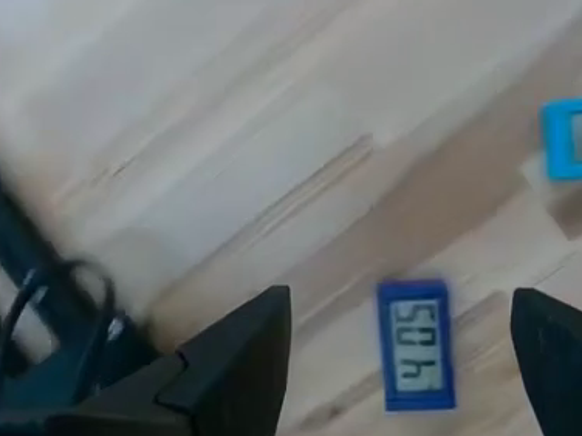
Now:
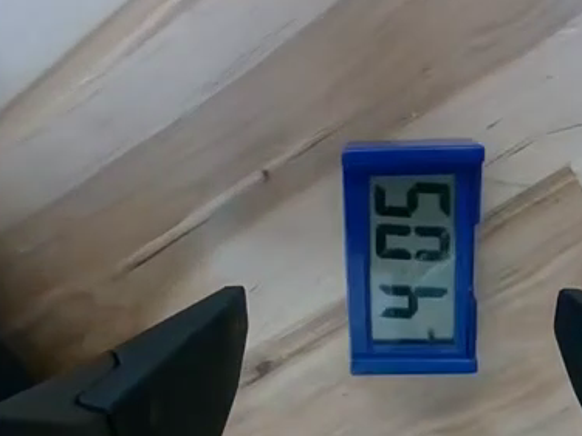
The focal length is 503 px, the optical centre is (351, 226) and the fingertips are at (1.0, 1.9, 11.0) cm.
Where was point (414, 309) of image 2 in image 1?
[419, 373]
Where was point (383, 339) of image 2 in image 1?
[403, 390]
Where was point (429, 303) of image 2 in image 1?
[427, 369]
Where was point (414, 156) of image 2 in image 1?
[414, 288]
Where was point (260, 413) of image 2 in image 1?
out of view
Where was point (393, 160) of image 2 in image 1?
[404, 290]
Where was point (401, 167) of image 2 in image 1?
[408, 295]
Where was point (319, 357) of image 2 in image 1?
[367, 403]
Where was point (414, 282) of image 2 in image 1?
[419, 358]
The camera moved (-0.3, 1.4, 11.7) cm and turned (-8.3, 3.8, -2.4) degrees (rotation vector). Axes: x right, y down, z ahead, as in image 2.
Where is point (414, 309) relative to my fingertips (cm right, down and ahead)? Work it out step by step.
Same point in image 1: (419, 373)
Lens distortion: small
With the camera's turn undone = (419, 373) rotated by (8.3, -3.8, 2.4) degrees = (379, 298)
Disparity in x = 379 - 414 = -35 px
Pixels from centre = 379 - 351 = 28 px
Depth = (focal length * move right - pixels from centre * move ahead) / disparity = (503 * (-0.3) - 28 * 11.7) / (-35) = (-150.9 - 327.6) / (-35) = -478.5 / (-35) = 13.7 cm
Right of the camera = (x - centre x) * depth / focal length = (414 - 351) * 13.7 / 503 = 1.7 cm
Down from the camera = (y - centre y) * depth / focal length = (309 - 226) * 13.7 / 503 = 2.3 cm
From the fingertips = (right, down, depth) - fingertips = (1.7, 2.3, 13.7) - (1.0, 1.9, 11.0) = (0.7, 0.4, 2.7) cm
If I closed now, would that point be between the fingertips? no
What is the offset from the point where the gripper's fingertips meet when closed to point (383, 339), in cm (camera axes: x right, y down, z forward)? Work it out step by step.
Same point in image 1: (403, 390)
Lens distortion: small, but the point shifts too little to triangulate reliably
Depth by eye: about 13.4 cm
Right of the camera = (x - centre x) * depth / focal length = (383 - 351) * 13.4 / 503 = 0.9 cm
Down from the camera = (y - centre y) * depth / focal length = (339 - 226) * 13.4 / 503 = 3.0 cm
From the fingertips = (right, down, depth) - fingertips = (0.9, 3.0, 13.4) - (1.0, 1.9, 11.0) = (-0.1, 1.1, 2.4) cm
If I closed now, would that point be between the fingertips? no
